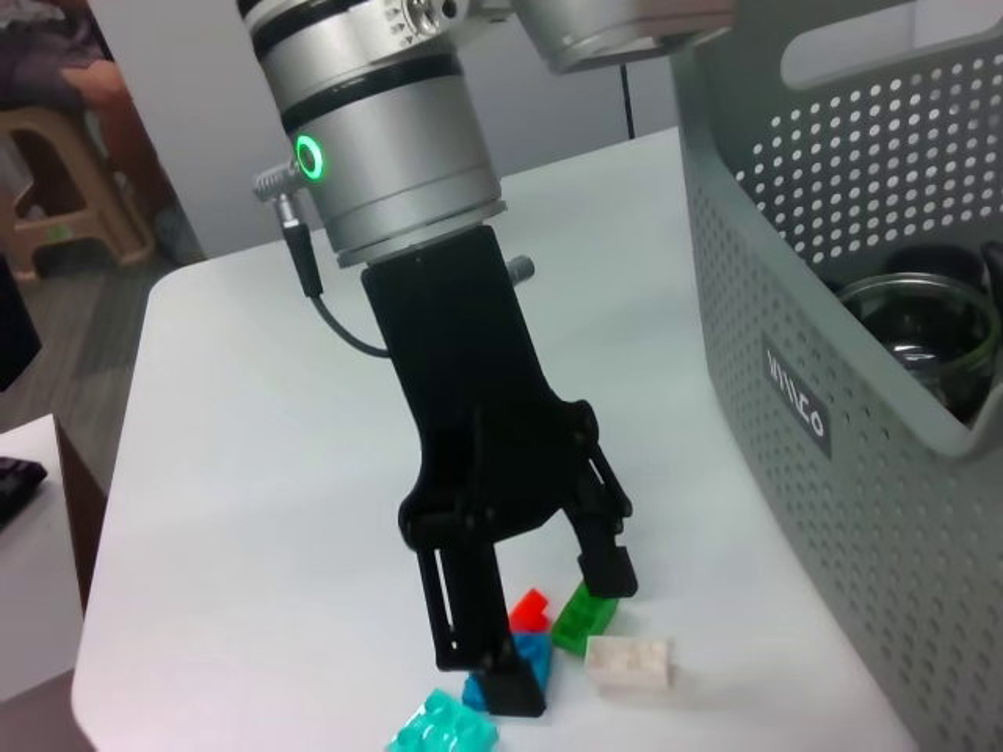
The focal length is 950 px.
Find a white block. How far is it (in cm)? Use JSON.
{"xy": [627, 663], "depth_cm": 36.6}
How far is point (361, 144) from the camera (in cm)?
28.4
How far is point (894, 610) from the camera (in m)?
0.300
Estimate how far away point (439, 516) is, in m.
0.305
